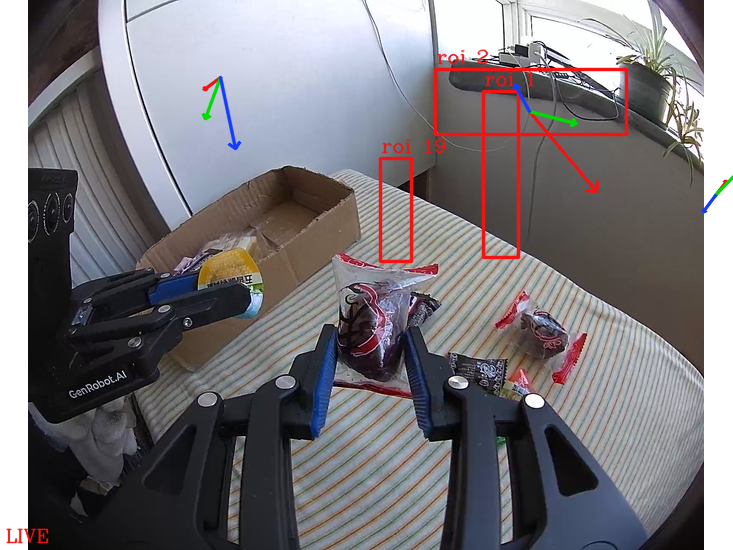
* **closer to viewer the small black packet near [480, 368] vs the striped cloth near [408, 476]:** striped cloth
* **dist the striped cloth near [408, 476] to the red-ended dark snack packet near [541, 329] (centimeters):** 14.9
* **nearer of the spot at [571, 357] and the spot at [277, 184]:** spot at [571, 357]
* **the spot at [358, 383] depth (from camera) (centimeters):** 10.9
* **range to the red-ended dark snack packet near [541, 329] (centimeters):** 16.8
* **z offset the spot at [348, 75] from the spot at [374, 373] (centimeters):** 27.5
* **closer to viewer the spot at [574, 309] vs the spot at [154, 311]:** spot at [154, 311]
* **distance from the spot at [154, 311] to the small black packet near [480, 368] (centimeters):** 21.4
